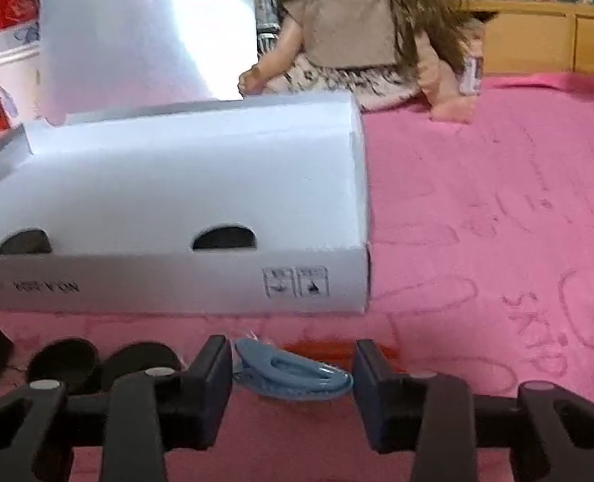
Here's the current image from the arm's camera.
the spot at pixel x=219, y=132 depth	42.3 cm.
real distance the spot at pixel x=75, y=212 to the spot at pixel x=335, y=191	17.3 cm.
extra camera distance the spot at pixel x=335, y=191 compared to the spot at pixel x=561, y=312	10.7 cm.
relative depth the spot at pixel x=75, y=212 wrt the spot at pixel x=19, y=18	-10.8 cm.
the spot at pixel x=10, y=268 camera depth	23.2 cm.
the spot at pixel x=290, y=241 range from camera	28.4 cm.
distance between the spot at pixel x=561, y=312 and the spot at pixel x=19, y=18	52.0 cm.
